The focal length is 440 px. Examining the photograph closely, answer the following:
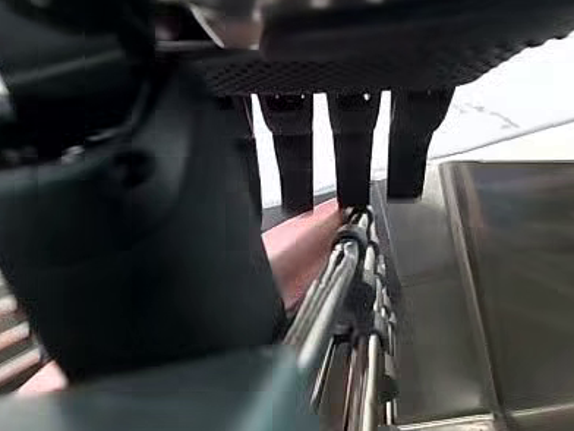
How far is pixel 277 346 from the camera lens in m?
0.071

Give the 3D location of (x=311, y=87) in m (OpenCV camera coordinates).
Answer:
(0.004, -0.021, 0.075)

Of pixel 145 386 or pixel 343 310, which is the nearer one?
pixel 145 386

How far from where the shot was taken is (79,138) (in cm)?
5.8

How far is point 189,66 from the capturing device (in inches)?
2.47

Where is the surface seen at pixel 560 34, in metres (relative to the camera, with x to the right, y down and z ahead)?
(0.038, -0.025, 0.060)

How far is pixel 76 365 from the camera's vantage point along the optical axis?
0.209 feet

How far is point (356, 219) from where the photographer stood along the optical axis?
0.159 meters

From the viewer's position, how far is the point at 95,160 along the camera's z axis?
0.053 meters

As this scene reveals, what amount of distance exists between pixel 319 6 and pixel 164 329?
0.152 ft

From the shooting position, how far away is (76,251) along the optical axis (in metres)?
0.056

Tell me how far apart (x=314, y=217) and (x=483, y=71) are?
0.366ft

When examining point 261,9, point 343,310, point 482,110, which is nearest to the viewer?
point 261,9

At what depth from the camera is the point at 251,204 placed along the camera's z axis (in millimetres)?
71

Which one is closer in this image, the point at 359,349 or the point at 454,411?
the point at 359,349

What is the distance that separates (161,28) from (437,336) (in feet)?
1.151

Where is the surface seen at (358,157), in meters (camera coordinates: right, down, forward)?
(0.024, -0.019, 0.149)

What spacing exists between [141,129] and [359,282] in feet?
0.256

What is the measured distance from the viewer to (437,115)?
11.2 cm

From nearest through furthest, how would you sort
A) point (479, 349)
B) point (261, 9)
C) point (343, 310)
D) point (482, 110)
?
1. point (261, 9)
2. point (343, 310)
3. point (479, 349)
4. point (482, 110)

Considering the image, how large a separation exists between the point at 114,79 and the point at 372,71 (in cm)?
3.7

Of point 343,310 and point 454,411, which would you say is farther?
point 454,411

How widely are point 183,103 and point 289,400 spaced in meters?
0.040
